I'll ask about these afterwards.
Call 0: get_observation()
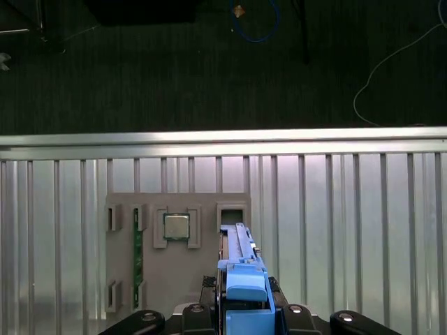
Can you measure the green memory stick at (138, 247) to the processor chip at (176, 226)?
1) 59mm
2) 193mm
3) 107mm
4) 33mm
1)
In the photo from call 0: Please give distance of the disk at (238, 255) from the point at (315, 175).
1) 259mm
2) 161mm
1)
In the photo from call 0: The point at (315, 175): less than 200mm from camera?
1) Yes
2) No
2)
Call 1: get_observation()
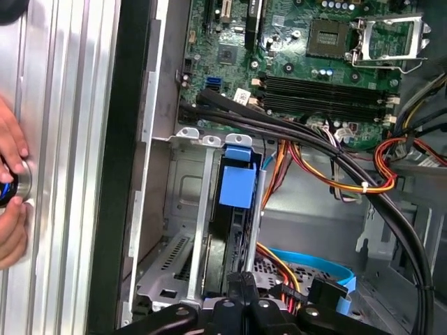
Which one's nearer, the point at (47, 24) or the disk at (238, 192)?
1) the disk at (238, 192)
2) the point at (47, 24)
1)
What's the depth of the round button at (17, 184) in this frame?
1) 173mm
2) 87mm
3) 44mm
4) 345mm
4)
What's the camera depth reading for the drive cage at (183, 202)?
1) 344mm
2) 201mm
1)
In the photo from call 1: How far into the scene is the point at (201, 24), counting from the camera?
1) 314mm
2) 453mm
1)
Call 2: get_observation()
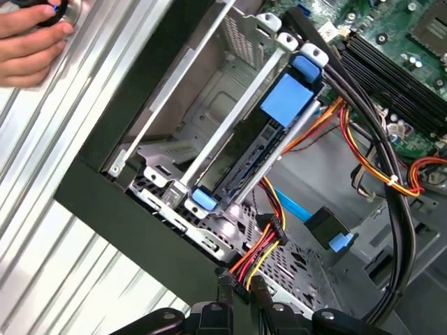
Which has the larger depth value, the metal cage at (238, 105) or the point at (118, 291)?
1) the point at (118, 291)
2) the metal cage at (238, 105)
1)
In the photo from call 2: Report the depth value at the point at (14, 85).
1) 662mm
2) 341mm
2)
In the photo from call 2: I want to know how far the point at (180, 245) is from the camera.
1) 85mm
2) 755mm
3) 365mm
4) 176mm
4)
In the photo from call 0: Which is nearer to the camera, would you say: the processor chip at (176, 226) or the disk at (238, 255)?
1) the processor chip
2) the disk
2)
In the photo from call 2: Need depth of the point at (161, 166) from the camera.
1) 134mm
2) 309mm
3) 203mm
3)
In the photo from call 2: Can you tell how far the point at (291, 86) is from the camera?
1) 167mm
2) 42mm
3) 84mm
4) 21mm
1)
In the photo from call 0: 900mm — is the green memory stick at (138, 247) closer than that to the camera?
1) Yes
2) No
1)
